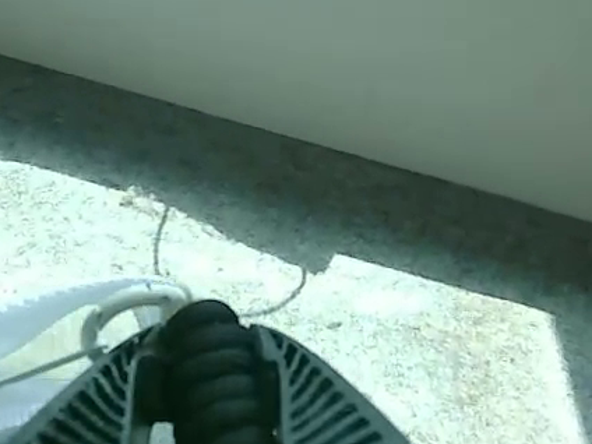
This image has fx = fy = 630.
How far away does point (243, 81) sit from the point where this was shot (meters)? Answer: 0.474 metres or so.
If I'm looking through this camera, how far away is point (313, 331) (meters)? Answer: It's about 0.358 metres away.
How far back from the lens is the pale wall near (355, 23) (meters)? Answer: Somewhere near 0.435 metres.
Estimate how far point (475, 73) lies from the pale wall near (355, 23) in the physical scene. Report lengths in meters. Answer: It's about 0.091 metres.
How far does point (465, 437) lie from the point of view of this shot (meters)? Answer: Depth: 0.328 metres.
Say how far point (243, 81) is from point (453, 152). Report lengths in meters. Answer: Around 0.170 metres, point to point.
